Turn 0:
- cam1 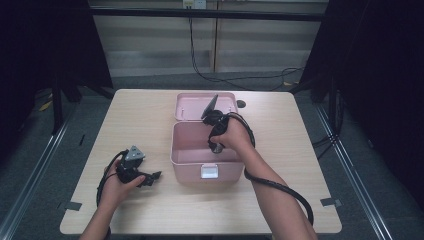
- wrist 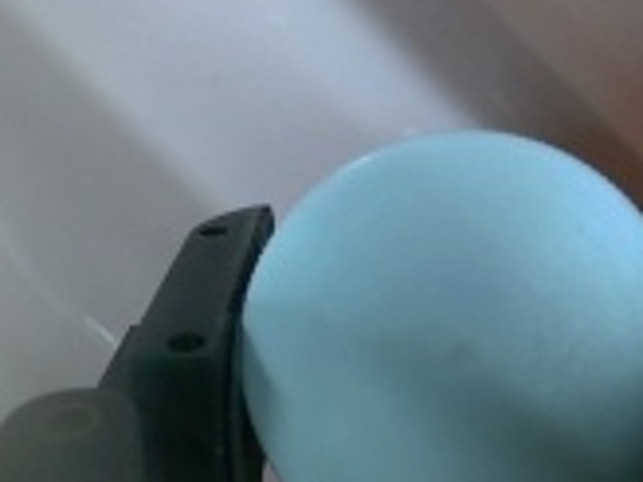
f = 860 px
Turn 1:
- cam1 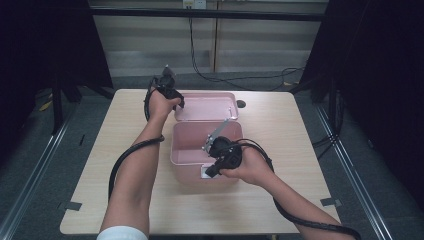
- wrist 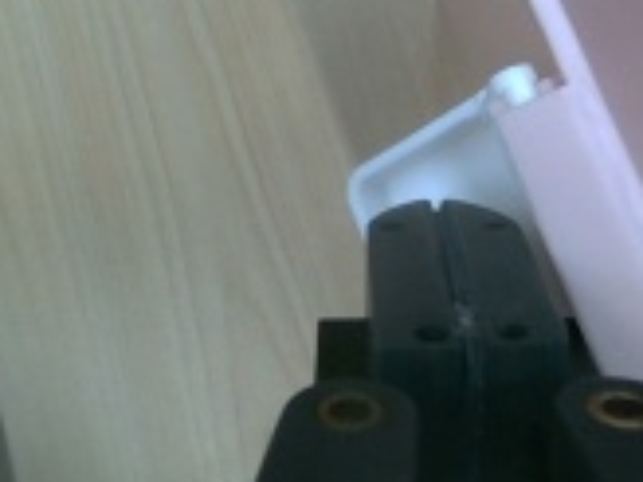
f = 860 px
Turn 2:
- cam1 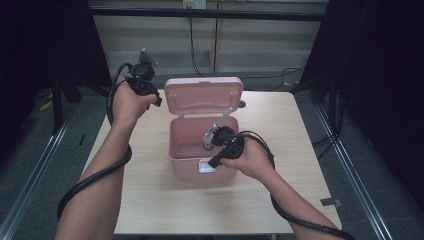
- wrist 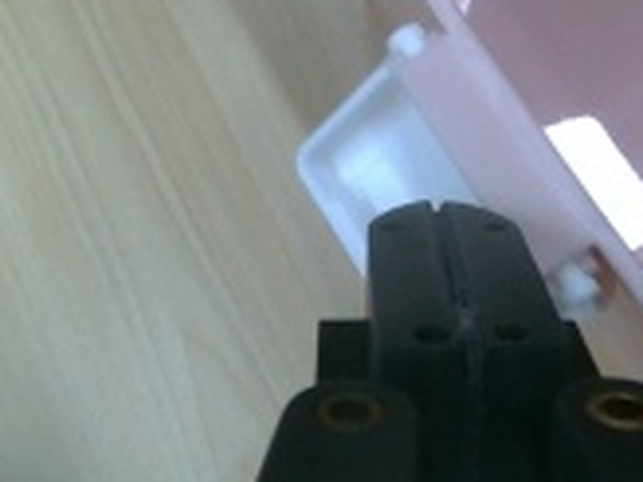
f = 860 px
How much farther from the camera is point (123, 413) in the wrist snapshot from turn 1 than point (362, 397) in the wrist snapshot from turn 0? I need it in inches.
5.9 inches
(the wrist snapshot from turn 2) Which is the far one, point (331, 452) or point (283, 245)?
point (283, 245)
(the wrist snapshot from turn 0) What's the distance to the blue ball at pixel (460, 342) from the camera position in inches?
3.1 inches
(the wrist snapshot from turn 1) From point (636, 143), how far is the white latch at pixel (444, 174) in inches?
4.4 inches
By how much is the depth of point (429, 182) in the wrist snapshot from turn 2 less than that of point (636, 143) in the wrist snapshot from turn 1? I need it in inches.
3.6 inches
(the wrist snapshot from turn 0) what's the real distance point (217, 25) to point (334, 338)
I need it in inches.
3.7 inches
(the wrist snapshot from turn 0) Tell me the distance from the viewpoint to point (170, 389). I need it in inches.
3.0 inches
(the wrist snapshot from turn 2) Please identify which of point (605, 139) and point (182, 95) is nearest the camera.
point (605, 139)
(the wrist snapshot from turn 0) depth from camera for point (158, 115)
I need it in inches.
6.4 inches
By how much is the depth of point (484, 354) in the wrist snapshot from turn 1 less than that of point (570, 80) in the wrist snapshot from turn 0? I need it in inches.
2.9 inches
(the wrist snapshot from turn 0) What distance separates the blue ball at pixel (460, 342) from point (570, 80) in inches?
3.6 inches
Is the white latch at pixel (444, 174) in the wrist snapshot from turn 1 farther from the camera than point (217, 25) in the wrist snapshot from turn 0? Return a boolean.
false
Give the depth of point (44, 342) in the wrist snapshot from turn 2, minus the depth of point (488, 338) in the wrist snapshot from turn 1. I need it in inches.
7.0 inches
